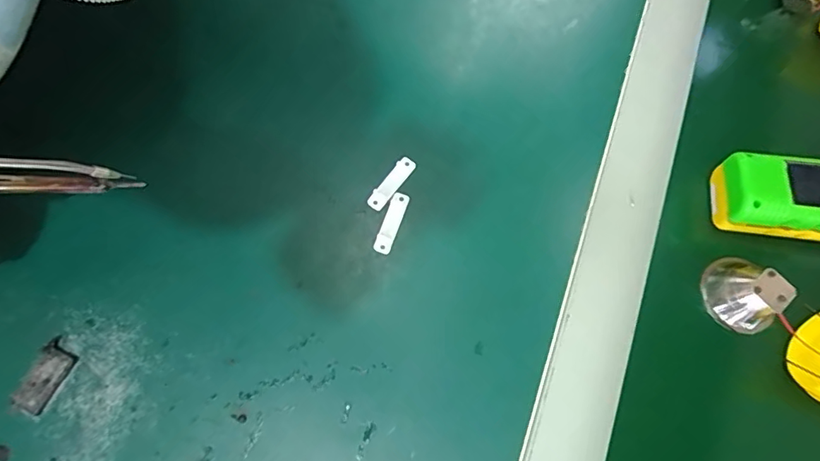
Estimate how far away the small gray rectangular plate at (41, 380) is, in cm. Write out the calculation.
Edge pixels: (61, 336), (14, 405)
True size ~ 4.2 cm
Apparent size = sqrt((61 - 14)**2 + (405 - 336)**2) = 83 px
Focal length ~ 490 px
Distance = focal length * true size / apparent size = 490 * 4.2 / 83 = 24.8 cm
